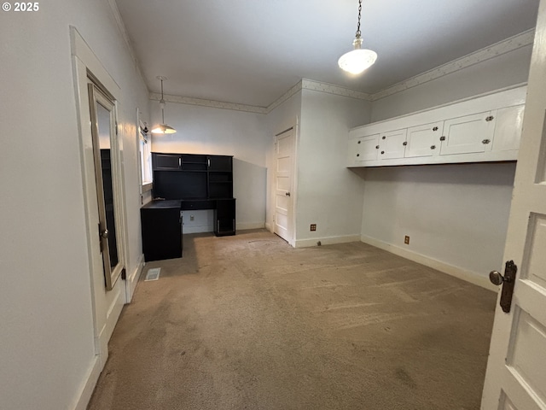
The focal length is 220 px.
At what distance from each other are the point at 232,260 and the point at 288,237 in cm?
126

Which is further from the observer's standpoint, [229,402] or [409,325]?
[409,325]

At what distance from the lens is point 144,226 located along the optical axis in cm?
303

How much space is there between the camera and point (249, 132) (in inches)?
193

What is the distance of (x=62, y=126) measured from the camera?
105 cm

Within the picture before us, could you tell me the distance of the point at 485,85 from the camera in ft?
8.30

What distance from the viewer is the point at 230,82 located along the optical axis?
3609 millimetres

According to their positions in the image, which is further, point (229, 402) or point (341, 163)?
point (341, 163)

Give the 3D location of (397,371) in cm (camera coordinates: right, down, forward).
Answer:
(81, 108, 143)

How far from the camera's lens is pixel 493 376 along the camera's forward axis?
844mm

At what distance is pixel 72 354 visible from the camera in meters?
1.07

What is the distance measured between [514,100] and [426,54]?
1182 millimetres

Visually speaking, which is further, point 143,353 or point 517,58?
point 517,58

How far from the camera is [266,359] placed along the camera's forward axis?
1.51 m

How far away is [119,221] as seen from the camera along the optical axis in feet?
6.70

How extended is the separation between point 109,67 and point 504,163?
3845mm

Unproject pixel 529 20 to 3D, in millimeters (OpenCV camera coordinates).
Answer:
(2357, -1698, 2035)

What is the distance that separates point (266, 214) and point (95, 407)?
13.7 feet

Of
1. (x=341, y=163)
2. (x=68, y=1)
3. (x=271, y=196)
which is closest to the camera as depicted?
(x=68, y=1)

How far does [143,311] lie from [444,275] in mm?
3422

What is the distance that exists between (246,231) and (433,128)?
12.2 ft

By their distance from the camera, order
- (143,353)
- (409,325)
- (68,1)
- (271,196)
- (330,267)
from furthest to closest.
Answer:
(271,196), (330,267), (409,325), (143,353), (68,1)

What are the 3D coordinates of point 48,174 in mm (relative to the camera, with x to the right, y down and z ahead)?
(-936, -126, 922)
